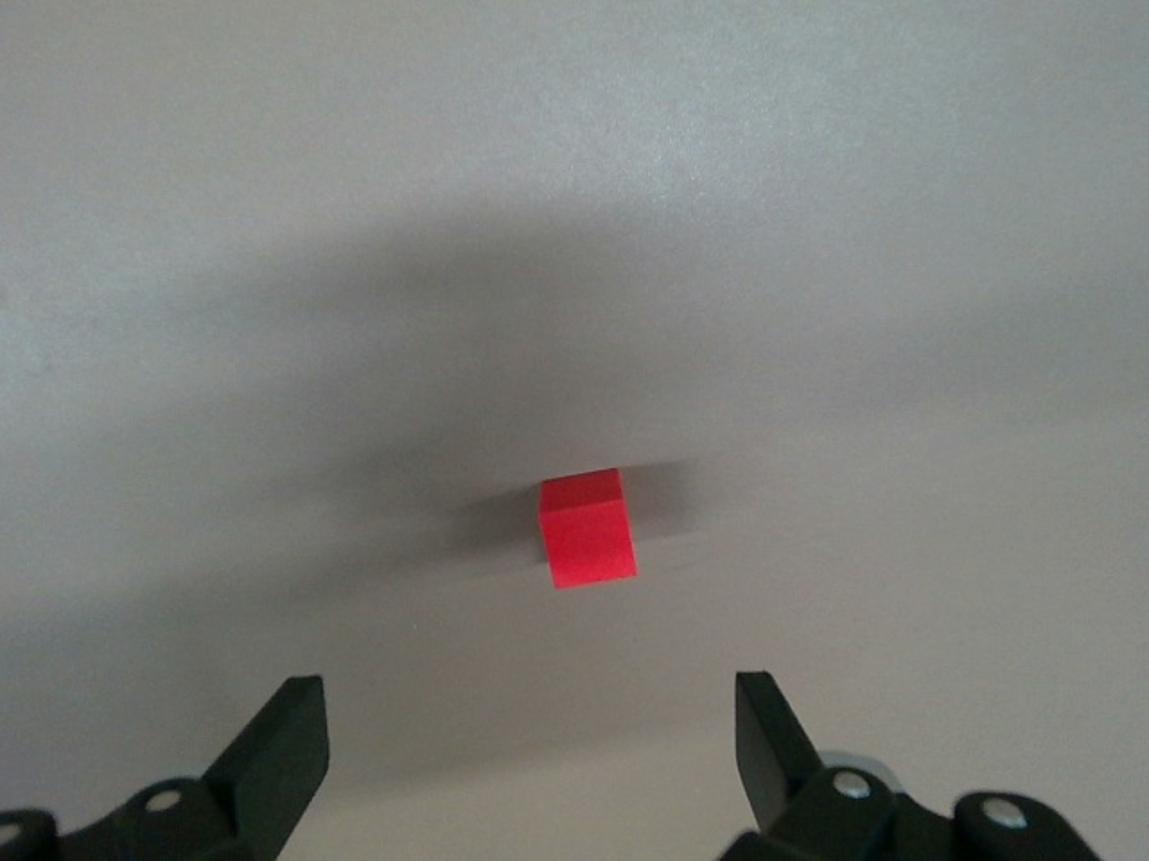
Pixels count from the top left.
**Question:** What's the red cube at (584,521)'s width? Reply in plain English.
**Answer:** Approximately 3.5 centimeters.

